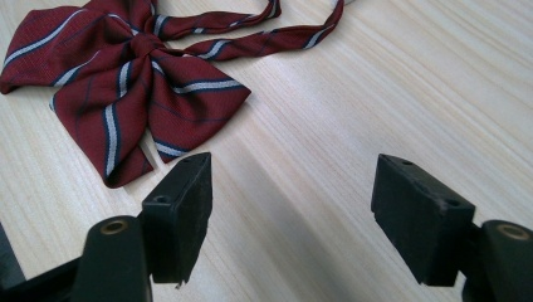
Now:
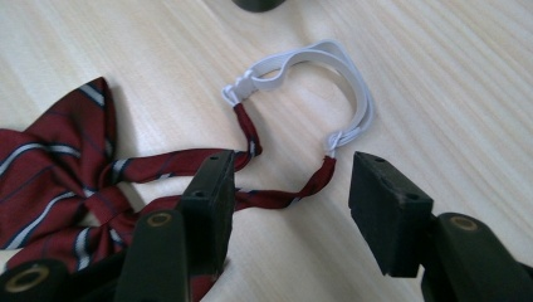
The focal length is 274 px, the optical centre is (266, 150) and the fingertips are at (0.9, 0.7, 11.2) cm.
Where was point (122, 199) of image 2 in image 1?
[161, 43]
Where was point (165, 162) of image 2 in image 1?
[198, 19]
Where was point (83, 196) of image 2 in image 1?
[130, 36]
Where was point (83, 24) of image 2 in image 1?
out of view
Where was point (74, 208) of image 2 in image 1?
[120, 47]
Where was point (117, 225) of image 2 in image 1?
[157, 54]
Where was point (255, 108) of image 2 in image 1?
out of view
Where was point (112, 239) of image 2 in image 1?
[153, 67]
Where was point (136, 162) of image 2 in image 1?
[174, 19]
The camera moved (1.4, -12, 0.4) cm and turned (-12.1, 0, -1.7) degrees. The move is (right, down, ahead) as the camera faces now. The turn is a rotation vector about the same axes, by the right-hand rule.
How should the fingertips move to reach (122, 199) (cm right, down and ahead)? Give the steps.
Same point in image 1: (161, 43)
Lens distortion: small
Without the rotation = (161, 43) rotated by (12.1, 0, 1.7) degrees = (153, -35)
Disparity in y = -35 − 199 = -234 px
Pixels from centre = -35 − 150 = -185 px
Depth = (focal length × move down − pixels from centre × move ahead) / disparity = (274 × (-12) − (-185) × 0.4) / (-234) = (-3288 − (-74)) / (-234) = -3214 / (-234) = 13.7 cm
Right of the camera = (x − centre x) × depth / focal length = (122 − 266) × 13.7 / 274 = -7.2 cm
Down from the camera = (y − centre y) × depth / focal length = (199 − 150) × 13.7 / 274 = 2.4 cm
Offset = (right, down, depth) − fingertips = (-7.2, 2.4, 13.7) − (0.9, 0.7, 11.2) = (-8.1, 1.7, 2.5) cm
Between the fingers? no
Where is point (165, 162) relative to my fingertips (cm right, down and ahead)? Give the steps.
Same point in image 1: (198, 19)
Lens distortion: small
Without the rotation = (198, 19) rotated by (12.1, 0, 1.7) degrees = (194, -64)
Disparity in y = -64 − 162 = -226 px
Pixels from centre = -64 − 150 = -214 px
Depth = (focal length × move down − pixels from centre × move ahead) / disparity = (274 × (-12) − (-214) × 0.4) / (-226) = (-3288 − (-85.6)) / (-226) = -3202.4 / (-226) = 14.2 cm
Right of the camera = (x − centre x) × depth / focal length = (165 − 266) × 14.2 / 274 = -5.2 cm
Down from the camera = (y − centre y) × depth / focal length = (162 − 150) × 14.2 / 274 = 0.6 cm
Offset = (right, down, depth) − fingertips = (-5.2, 0.6, 14.2) − (0.9, 0.7, 11.2) = (-6.1, -0.1, 3.0) cm
Between the fingers? no
